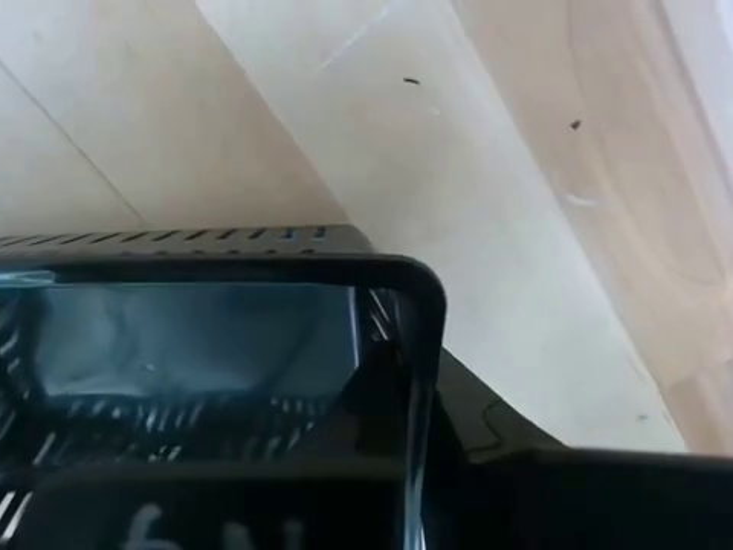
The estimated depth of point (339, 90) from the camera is 11 centimeters.
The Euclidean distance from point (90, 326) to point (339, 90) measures 10 centimeters.
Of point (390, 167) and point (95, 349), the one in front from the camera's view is point (390, 167).
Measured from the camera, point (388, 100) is 11 centimeters away.
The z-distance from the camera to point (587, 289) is 13 centimeters.
